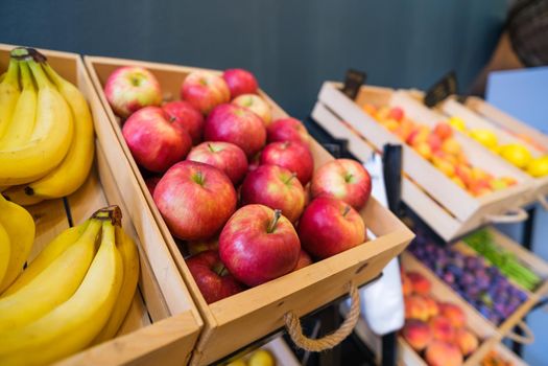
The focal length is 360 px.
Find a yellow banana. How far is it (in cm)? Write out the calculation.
Pixel: (76, 150)
Edges: (61, 197), (77, 88)
Size in pixels = sqrt((77 - 61)^2 + (197 - 88)^2) = 110 px
Physical size ≈ 12.3 cm
Distance from the camera = focal length * physical size / size in pixels = 360 * 12.3 / 110 = 40.3 cm
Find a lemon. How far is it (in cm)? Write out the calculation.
Pixel: (516, 155)
Edges: (501, 147), (530, 160)
Size in pixels = sqrt((530 - 501)^2 + (160 - 147)^2) = 32 px
Physical size ≈ 7.4 cm
Distance from the camera = focal length * physical size / size in pixels = 360 * 7.4 / 32 = 83.2 cm
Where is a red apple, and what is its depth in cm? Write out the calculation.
Pixel: (194, 200)
Edges: (162, 177), (225, 221)
Size in pixels = sqrt((225 - 162)^2 + (221 - 177)^2) = 77 px
Physical size ≈ 7.3 cm
Distance from the camera = focal length * physical size / size in pixels = 360 * 7.3 / 77 = 34.1 cm
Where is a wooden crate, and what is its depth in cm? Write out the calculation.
Pixel: (419, 169)
Edges: (320, 90), (521, 220)
Size in pixels = sqrt((521 - 320)^2 + (220 - 90)^2) = 239 px
Physical size ≈ 44.5 cm
Distance from the camera = focal length * physical size / size in pixels = 360 * 44.5 / 239 = 67.0 cm
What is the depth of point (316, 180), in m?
0.45
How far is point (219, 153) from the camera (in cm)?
39.1
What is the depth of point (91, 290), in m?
0.29
